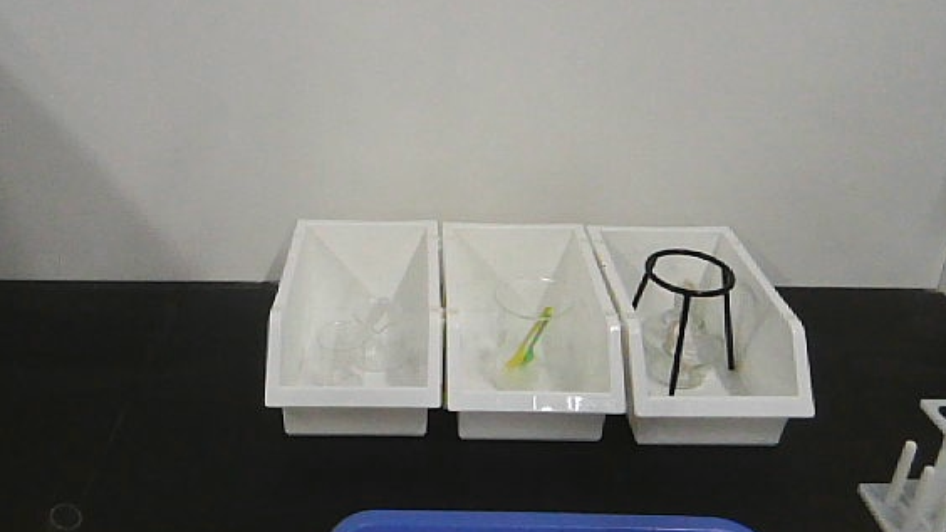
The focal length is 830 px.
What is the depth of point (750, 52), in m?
0.889
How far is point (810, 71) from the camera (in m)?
0.892
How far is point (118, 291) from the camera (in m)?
0.997
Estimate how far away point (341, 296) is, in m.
0.933
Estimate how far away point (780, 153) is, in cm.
93.4
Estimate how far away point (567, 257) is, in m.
0.898
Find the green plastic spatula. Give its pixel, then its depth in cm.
(527, 351), 82.2 cm
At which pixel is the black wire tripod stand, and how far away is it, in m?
(646, 277), 0.888 m
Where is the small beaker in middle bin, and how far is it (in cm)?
(519, 301), 90.3 cm
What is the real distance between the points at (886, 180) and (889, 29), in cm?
17.6
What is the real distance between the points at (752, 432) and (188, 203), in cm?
64.0
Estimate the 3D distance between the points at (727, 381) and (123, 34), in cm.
72.4
